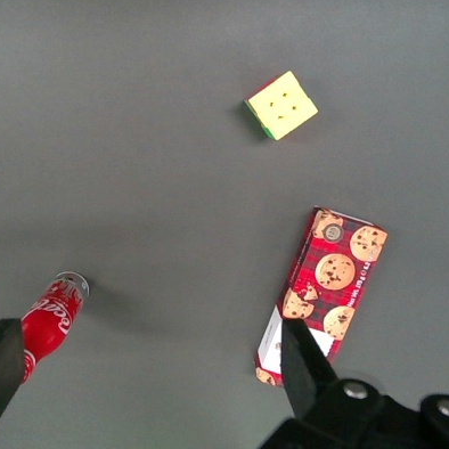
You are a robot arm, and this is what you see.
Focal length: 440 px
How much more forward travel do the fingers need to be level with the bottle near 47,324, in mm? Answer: The axial distance from the jaws to the bottle near 47,324 is 307 mm.
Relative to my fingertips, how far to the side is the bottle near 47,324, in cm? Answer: In the left-right direction, the bottle near 47,324 is displaced from the claw by 13.2 cm to the left.
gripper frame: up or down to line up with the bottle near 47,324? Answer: In the gripper's own frame, the vertical direction toward the bottle near 47,324 is down.
